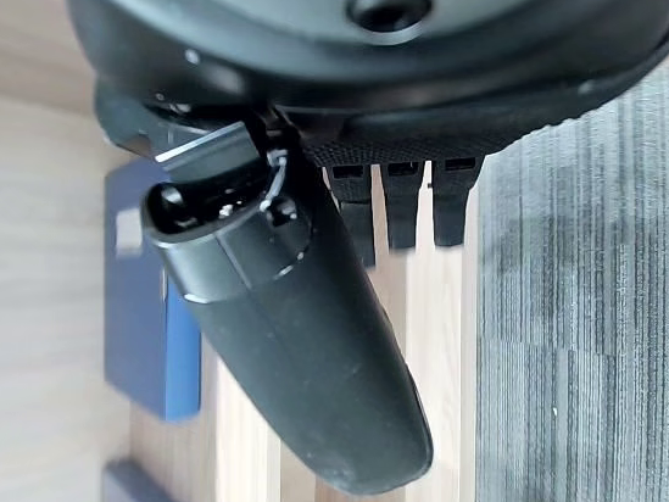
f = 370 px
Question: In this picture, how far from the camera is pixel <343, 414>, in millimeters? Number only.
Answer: 62

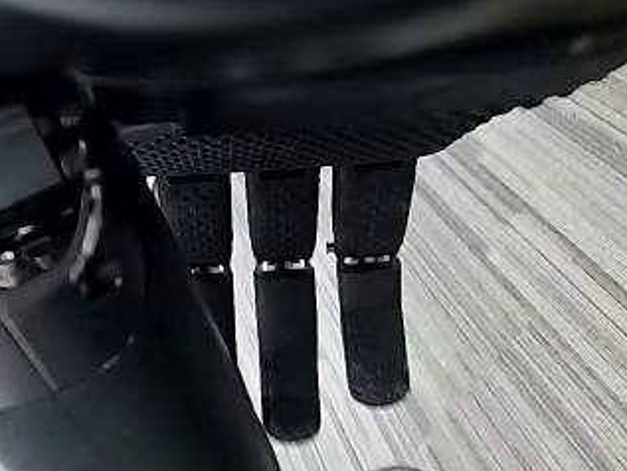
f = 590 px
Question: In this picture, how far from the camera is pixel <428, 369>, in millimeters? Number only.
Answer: 1084

